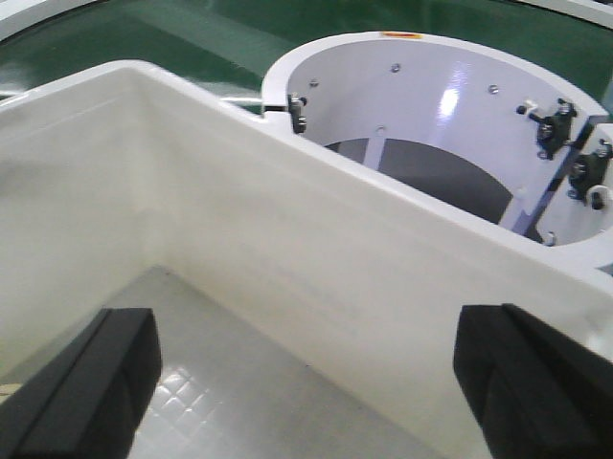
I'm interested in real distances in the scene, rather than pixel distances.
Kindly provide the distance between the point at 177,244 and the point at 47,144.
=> 161 mm
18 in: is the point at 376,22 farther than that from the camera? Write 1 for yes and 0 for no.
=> 1
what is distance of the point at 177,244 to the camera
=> 458 mm
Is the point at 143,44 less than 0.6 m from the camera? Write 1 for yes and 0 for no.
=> 0
